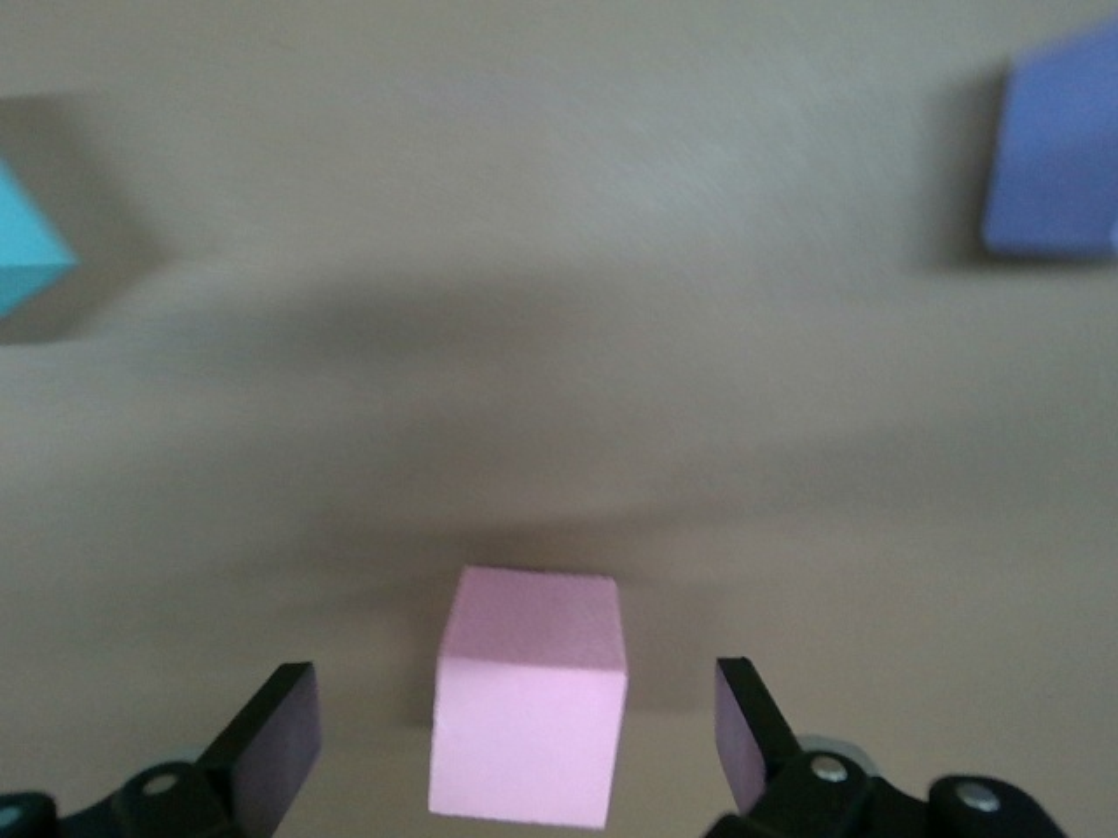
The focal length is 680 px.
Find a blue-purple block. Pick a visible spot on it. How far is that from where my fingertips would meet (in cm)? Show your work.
Where the fingertips would meet: pixel (518, 667), depth ≈ 16.4 cm
Blue-purple block: pixel (1054, 182), depth ≈ 19.7 cm
Forward = object depth - fingertip depth = 19.7 - 16.4 = 3.3 cm
Right of the fingertips ≈ 15.6 cm
Down from the fingertips ≈ -13.0 cm
Total distance = sqrt(forward^2 + right^2 + down^2) = sqrt(3.3^2 + 15.6^2 + (-13.0)^2) = 20.6 cm
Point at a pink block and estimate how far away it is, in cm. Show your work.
Pixel: (533, 676)
Edges: (438, 689), (622, 704)
Size in pixels = sqrt((622 - 438)^2 + (704 - 689)^2) = 185 px
True size ≈ 5.9 cm
Distance = focal length * true size / size in pixels = 680 * 5.9 / 185 = 21.7 cm
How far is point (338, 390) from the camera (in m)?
0.249
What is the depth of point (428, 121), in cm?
22.5
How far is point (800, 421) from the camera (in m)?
0.250
